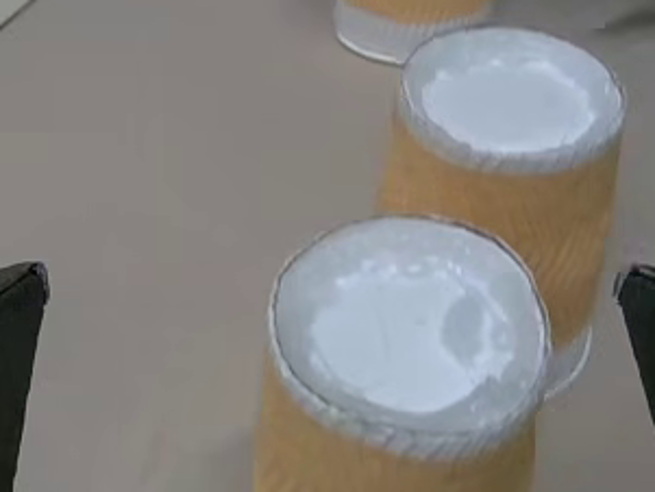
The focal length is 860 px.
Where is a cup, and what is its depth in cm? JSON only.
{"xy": [403, 323], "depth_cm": 15.8}
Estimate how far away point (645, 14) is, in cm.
36.0
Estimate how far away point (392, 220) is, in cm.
17.2
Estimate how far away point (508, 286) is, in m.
0.16
